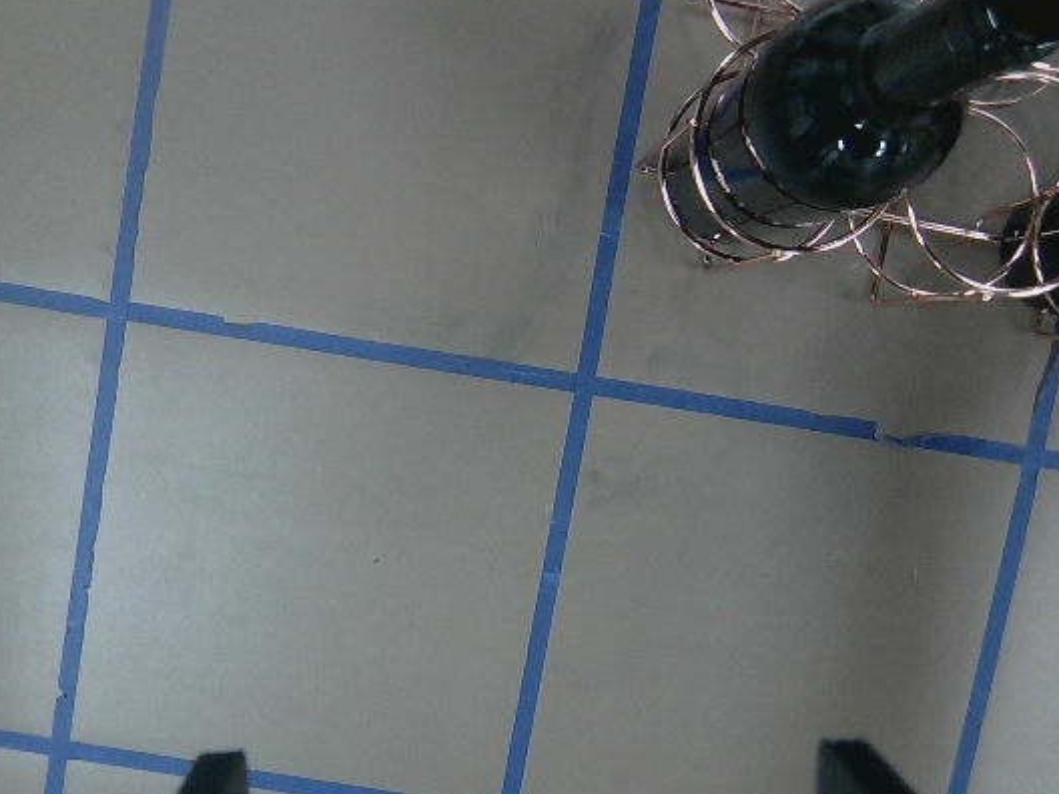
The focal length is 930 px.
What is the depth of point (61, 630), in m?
0.495
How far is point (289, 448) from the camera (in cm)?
48.5
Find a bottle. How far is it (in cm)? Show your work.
Pixel: (843, 113)
Edges: (811, 8), (938, 163)
Size in pixels = √((938 - 811)² + (163 - 8)²) = 200 px
Real size ≈ 6.7 cm
Depth = focal length · real size / size in pixels = 930 · 6.7 / 200 = 31.2 cm
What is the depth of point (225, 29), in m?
0.466
